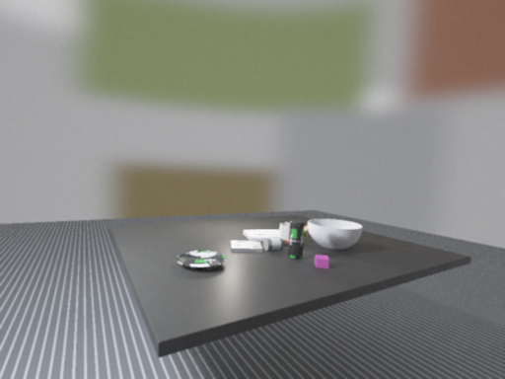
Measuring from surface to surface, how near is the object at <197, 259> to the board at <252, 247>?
10cm
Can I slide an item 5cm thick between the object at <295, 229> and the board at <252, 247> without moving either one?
Yes
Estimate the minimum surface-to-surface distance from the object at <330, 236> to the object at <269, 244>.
12cm
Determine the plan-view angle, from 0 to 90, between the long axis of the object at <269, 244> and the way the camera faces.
66 deg
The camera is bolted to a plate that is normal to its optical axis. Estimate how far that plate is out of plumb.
4 deg
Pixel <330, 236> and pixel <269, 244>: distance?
25cm
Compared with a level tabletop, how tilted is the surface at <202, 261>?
3 deg
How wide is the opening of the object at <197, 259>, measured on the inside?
15cm
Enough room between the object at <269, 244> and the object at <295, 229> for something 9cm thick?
No
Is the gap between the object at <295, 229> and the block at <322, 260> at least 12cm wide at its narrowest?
No
